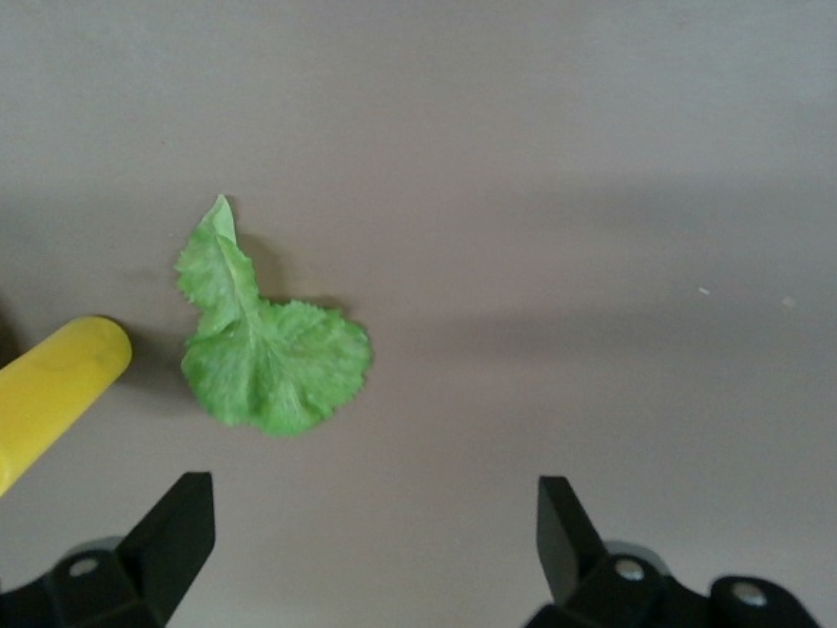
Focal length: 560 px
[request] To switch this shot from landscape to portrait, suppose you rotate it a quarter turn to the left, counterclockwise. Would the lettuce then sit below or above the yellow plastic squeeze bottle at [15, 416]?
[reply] Above.
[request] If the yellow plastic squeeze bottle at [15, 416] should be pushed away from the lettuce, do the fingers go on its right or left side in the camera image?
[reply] Right.
